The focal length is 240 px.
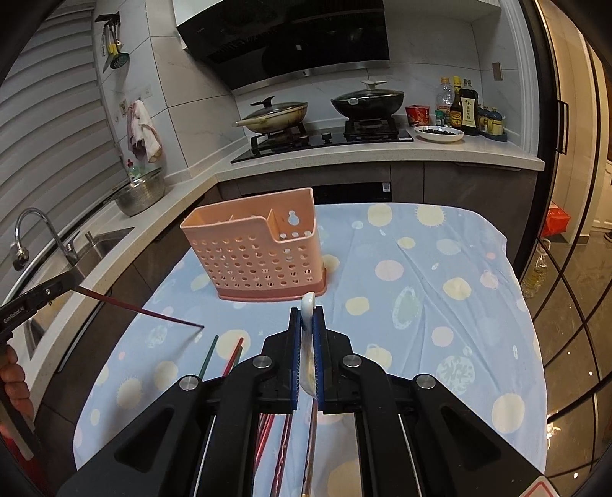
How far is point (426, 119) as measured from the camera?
0.902 m

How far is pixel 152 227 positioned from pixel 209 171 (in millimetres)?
446

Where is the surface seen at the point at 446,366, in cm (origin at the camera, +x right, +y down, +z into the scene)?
(16.1, 12.7, 21.9)

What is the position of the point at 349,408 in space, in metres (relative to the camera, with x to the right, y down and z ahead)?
(0.013, 0.049, 0.065)

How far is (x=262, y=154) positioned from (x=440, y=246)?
0.786m

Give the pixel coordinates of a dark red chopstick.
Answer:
[142,311]

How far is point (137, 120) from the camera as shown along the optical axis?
0.723 metres

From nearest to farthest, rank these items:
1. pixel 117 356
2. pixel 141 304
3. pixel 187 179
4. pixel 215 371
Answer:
pixel 215 371 < pixel 117 356 < pixel 141 304 < pixel 187 179

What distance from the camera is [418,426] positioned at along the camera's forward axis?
51 millimetres

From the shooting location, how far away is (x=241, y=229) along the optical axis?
280 mm

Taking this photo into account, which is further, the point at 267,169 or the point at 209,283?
the point at 267,169

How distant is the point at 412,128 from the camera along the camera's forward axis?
0.915m

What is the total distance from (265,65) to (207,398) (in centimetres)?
136.7

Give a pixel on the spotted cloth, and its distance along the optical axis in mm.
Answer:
[421,275], 337 mm

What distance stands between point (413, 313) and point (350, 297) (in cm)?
9.3

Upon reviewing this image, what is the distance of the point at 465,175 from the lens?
0.656m

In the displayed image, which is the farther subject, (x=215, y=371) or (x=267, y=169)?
(x=267, y=169)

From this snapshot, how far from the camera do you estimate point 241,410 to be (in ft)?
0.178

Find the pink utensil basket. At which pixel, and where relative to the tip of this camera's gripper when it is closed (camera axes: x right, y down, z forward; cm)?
[254,254], offset (-7.0, -3.9, 17.7)

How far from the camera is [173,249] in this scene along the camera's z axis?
709 millimetres
